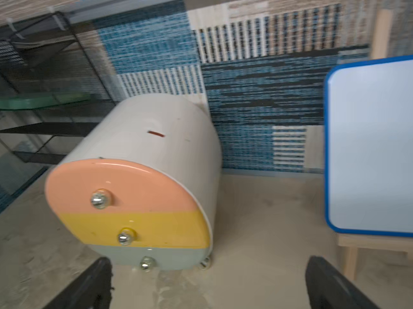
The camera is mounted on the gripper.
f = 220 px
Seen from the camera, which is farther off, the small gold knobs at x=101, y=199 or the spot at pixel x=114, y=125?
spot at pixel x=114, y=125
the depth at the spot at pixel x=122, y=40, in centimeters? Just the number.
45.7
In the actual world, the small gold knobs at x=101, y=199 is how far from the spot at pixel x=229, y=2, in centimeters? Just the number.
34.7
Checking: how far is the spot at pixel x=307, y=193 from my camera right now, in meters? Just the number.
0.456
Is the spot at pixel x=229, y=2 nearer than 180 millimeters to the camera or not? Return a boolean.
False
